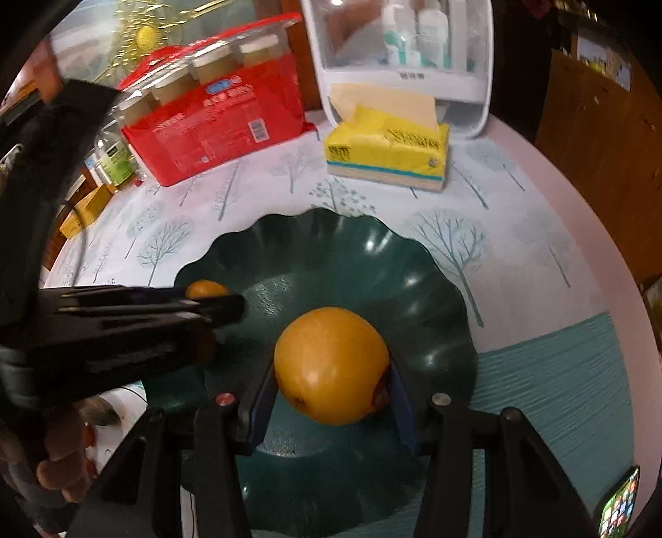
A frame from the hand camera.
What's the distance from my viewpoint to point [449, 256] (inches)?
7.8 inches
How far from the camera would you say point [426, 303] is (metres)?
0.156 metres
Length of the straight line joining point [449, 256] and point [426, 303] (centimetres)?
6.7 centimetres
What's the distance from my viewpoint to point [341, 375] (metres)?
0.085 metres
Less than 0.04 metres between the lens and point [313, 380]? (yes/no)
no
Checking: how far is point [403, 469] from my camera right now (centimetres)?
10.4 centimetres
